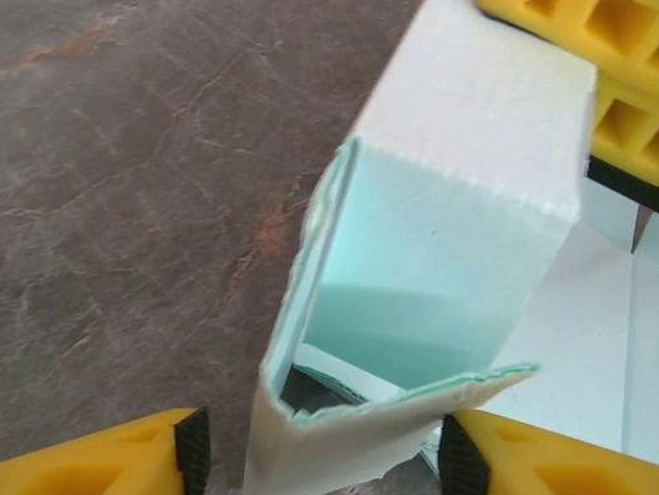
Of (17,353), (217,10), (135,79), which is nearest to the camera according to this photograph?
(17,353)

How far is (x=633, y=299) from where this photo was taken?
0.250 metres

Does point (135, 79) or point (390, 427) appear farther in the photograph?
point (135, 79)

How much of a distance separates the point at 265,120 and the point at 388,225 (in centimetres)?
13.0

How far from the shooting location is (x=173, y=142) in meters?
0.185

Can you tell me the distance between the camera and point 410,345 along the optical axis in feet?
0.341

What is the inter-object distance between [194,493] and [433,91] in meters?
0.082

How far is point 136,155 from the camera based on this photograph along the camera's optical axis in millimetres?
177

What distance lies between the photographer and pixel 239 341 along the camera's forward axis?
0.166m

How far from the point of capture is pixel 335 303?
0.102m

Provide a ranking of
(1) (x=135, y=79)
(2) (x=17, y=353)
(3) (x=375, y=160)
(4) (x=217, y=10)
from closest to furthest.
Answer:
(3) (x=375, y=160) → (2) (x=17, y=353) → (1) (x=135, y=79) → (4) (x=217, y=10)

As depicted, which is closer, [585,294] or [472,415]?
[472,415]

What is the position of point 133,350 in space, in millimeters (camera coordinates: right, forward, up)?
(-59, 152, -31)

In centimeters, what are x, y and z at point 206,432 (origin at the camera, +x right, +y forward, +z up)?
(-2.3, 9.3, -3.4)

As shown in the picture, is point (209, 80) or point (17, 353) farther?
point (209, 80)

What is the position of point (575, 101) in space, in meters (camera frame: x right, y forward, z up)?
(0.047, 0.096, 0.028)

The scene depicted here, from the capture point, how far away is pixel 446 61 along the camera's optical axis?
3.86 inches

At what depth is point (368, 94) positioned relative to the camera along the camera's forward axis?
0.236 meters

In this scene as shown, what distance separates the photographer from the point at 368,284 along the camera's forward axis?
9.8 cm

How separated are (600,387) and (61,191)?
22.5cm

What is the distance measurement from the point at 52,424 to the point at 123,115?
0.106 metres

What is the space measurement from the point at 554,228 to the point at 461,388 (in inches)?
1.16

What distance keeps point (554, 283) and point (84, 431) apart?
0.651 feet
